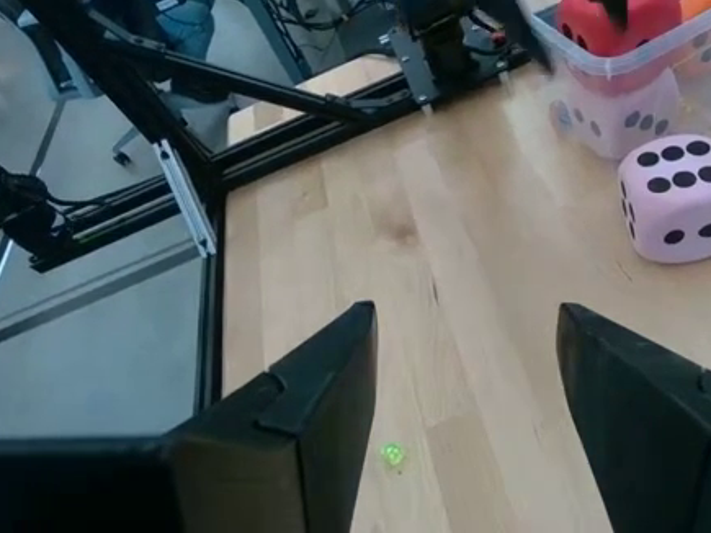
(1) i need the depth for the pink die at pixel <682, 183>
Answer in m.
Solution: 0.405 metres from the camera.
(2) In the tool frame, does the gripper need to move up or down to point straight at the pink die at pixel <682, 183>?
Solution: Go down.
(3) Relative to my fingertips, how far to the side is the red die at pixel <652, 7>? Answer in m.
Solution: 0.172 metres right, more or less.
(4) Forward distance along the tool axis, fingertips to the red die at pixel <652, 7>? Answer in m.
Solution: Estimated 0.363 metres.
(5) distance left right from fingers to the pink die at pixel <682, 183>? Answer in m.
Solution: Should be 0.187 metres right.
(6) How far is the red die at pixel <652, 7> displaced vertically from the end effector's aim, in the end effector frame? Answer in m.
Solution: Shift 0.078 metres up to line up.
